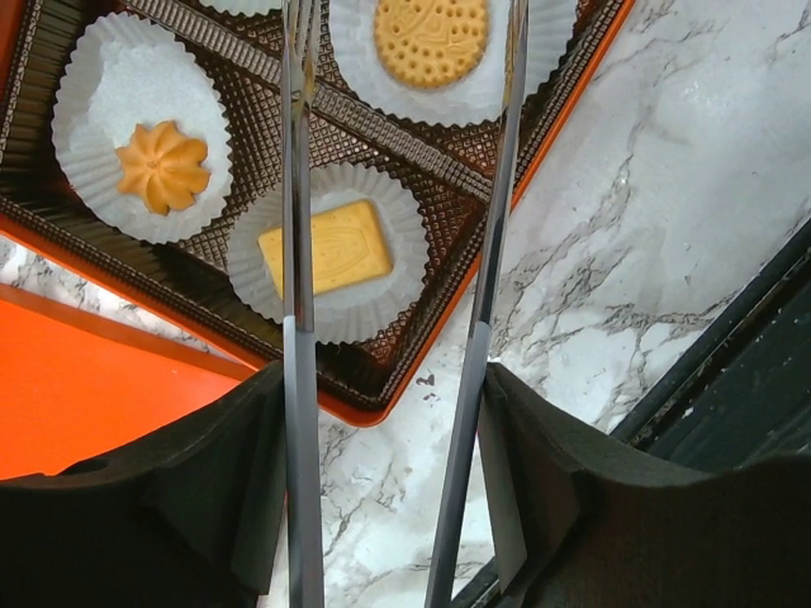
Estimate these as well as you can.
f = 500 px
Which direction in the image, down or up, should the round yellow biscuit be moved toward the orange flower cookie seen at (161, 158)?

Down.

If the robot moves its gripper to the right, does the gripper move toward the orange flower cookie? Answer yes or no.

No.

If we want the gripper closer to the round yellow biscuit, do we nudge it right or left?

Right.

